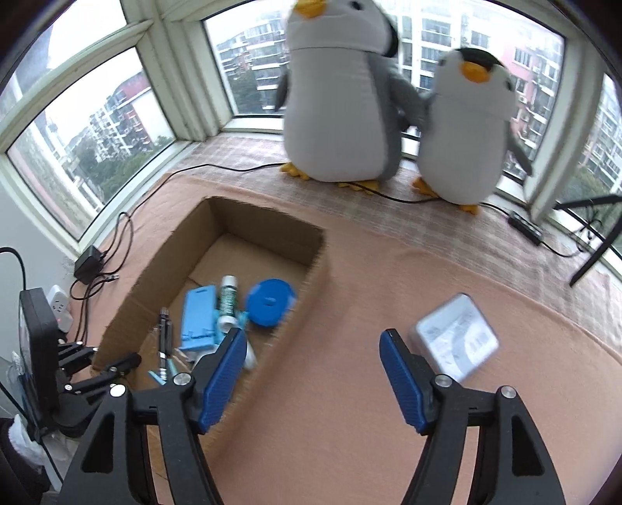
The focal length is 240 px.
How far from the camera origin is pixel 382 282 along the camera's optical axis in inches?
9.61

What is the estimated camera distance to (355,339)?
0.218m

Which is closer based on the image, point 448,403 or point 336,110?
point 448,403

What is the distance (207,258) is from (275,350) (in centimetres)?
17.1

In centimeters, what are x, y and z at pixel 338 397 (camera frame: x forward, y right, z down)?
(19.3, 2.3, 11.4)

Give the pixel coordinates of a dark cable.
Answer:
[414, 201]

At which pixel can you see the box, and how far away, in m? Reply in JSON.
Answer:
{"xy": [268, 222], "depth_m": 0.241}

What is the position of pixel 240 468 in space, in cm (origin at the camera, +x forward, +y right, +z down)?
(16.2, -6.9, 19.0)

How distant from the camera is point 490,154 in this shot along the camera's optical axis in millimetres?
193

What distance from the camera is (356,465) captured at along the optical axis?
15.7 centimetres

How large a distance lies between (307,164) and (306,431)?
321 millimetres

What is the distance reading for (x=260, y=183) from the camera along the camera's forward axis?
0.362m

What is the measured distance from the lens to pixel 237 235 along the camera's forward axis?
11.66 inches

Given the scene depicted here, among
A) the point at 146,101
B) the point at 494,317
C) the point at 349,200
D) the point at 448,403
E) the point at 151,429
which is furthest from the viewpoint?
the point at 146,101

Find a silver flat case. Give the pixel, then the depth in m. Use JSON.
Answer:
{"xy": [457, 336], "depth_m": 0.181}

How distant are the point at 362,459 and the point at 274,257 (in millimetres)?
230

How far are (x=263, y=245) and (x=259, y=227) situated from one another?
2.9 cm

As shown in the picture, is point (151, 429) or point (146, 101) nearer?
point (151, 429)

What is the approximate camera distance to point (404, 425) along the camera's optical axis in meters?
0.170

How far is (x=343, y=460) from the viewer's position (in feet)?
0.528
